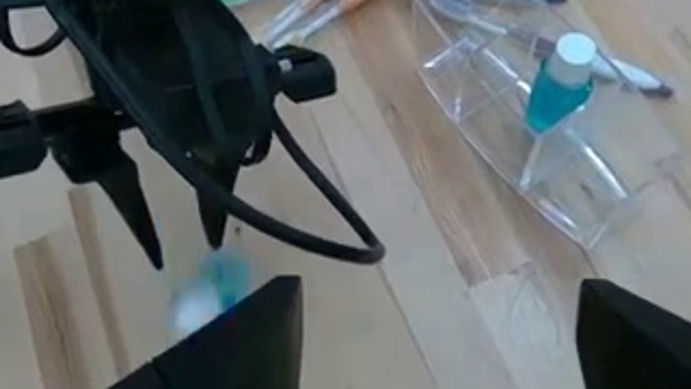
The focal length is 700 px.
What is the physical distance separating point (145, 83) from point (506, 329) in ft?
0.87

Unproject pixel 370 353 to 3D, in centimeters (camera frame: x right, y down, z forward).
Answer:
(1.6, 9.7, 43.0)

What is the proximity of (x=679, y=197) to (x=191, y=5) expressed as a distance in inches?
13.23

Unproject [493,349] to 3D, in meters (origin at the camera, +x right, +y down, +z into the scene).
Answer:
(0.090, 0.094, 0.425)

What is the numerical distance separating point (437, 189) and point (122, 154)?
217 mm

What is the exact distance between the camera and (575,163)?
0.47 metres

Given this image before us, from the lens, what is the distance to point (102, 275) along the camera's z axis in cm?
46.3

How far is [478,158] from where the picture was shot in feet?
1.56

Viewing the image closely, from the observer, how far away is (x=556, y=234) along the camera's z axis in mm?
451

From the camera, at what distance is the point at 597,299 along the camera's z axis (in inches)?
3.84

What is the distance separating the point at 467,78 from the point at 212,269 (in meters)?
0.22

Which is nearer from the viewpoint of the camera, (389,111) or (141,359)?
(141,359)

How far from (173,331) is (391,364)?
0.453ft

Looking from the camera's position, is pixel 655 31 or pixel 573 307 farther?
pixel 655 31

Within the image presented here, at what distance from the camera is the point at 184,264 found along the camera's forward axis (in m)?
0.46

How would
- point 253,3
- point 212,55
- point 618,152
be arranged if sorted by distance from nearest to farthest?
point 212,55 → point 618,152 → point 253,3

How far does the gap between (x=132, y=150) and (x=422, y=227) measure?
21.0cm

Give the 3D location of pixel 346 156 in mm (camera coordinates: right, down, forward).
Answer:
(1, -26, 485)

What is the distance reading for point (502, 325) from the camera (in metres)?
0.43

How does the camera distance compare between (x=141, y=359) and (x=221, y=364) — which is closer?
(x=221, y=364)

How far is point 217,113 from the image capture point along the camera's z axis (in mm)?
288

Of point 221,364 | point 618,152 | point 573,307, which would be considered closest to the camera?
point 221,364

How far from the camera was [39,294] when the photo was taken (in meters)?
0.46
